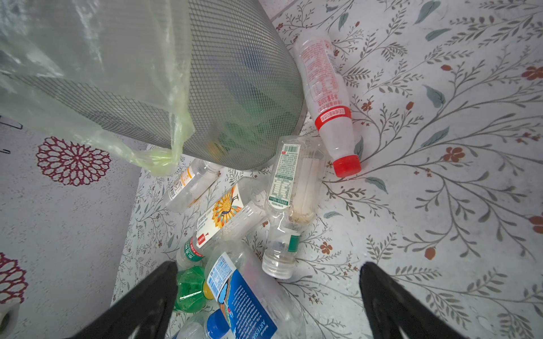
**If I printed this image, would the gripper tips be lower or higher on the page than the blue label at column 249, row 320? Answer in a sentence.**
In the image, the gripper tips appear higher than the blue label at column 249, row 320.

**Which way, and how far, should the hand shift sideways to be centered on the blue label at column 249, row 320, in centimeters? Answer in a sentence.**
To line the gripper up with the blue label at column 249, row 320, it needs to move 1.9 centimeters to the left.

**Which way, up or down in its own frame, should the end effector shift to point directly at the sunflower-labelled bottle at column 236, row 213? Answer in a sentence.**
For pointing at the sunflower-labelled bottle at column 236, row 213, the required vertical shift in the gripper frame is down.

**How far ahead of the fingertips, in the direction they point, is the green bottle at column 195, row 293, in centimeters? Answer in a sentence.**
Measured along the approach axis, the fingertips are short of the green bottle at column 195, row 293 by 11.5 centimeters.

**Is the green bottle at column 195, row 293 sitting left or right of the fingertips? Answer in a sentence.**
From the hand's current position, the green bottle at column 195, row 293 is to the left.

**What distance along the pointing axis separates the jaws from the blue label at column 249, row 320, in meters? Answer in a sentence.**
Along the gripper's pointing direction, the blue label at column 249, row 320 lies ahead of the fingertips by 0.048 meters.

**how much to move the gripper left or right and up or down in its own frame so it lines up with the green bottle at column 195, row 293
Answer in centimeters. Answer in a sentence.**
The alignment correction needed for the green bottle at column 195, row 293 in the end effector's frame is 11.1 centimeters to the left and 20.6 centimeters down.

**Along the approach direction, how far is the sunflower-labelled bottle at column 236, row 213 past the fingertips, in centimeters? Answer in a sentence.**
The remaining forward travel before the fingers are even with the sunflower-labelled bottle at column 236, row 213 is 13.8 centimeters.

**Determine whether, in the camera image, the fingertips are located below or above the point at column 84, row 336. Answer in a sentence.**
The fingertips appear above the point at column 84, row 336 in the camera image.

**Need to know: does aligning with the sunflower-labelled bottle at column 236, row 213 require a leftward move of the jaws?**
yes

